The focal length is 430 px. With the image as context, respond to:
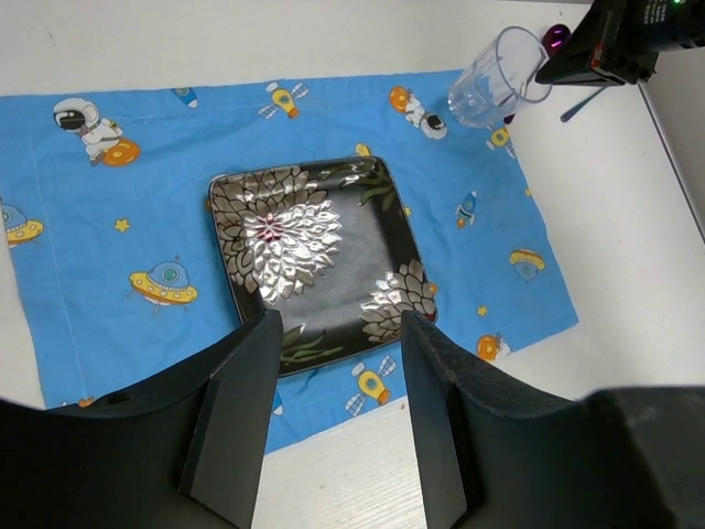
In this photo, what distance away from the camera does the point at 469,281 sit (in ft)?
1.613

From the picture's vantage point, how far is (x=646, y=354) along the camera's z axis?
1.851ft

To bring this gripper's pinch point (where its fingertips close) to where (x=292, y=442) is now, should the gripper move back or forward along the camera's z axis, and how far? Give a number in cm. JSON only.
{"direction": "forward", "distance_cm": 23.6}

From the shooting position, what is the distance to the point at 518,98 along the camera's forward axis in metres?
0.466

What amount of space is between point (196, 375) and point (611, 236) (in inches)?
25.19

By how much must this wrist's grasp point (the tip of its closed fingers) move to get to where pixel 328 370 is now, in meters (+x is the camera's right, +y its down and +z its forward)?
(-0.020, 0.079, 0.263)

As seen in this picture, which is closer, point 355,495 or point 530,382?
point 355,495

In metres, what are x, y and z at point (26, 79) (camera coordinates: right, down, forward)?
(-0.292, -0.170, 0.379)

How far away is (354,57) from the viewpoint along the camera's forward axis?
1.671 ft

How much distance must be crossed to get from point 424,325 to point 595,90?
0.697 meters

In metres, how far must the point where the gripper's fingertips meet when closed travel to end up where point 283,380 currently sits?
0.266

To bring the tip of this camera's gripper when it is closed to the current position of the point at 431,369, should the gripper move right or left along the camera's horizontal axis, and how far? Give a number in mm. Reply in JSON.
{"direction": "right", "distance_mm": 22}

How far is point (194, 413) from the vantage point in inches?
2.85

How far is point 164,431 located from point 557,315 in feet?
1.773

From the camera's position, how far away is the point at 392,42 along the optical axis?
1.762 feet

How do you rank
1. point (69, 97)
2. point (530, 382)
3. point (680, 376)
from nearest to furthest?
point (69, 97) → point (530, 382) → point (680, 376)

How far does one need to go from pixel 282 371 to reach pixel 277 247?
0.119 m

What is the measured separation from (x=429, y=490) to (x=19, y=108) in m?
0.455

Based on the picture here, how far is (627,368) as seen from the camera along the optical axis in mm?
547

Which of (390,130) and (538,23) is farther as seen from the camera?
(538,23)

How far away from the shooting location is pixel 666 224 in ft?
2.106

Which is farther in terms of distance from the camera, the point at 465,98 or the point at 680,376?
the point at 680,376

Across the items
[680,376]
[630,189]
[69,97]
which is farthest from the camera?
[630,189]

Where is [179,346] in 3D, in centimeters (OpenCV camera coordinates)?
(-15.2, 6.5, 37.0)

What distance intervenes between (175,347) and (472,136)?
16.63 inches

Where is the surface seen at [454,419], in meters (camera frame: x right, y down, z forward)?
(0.016, 0.025, 0.071)

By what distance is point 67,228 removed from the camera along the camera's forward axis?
0.363 m
